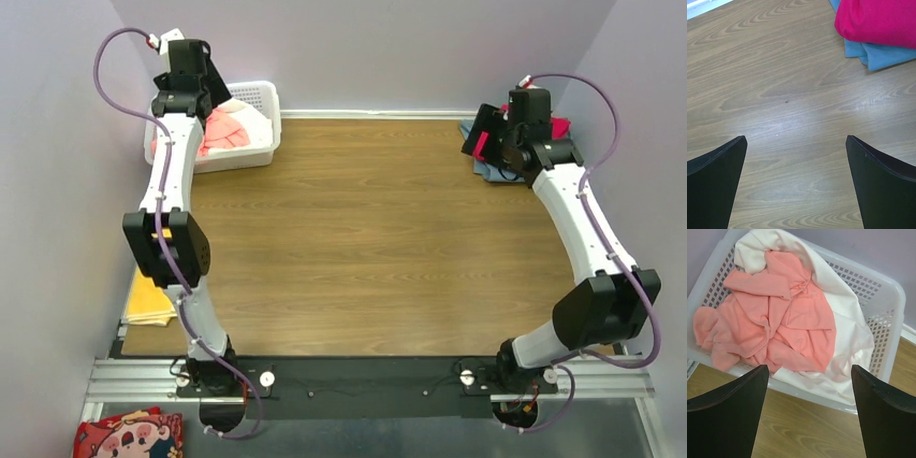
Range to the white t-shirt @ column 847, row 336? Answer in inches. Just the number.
15.6
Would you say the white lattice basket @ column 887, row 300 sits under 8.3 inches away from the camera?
no
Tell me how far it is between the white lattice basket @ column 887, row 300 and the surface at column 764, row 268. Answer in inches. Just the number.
9.9
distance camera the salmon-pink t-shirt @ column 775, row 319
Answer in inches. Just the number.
13.9
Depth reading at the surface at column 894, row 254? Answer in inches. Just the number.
11.7
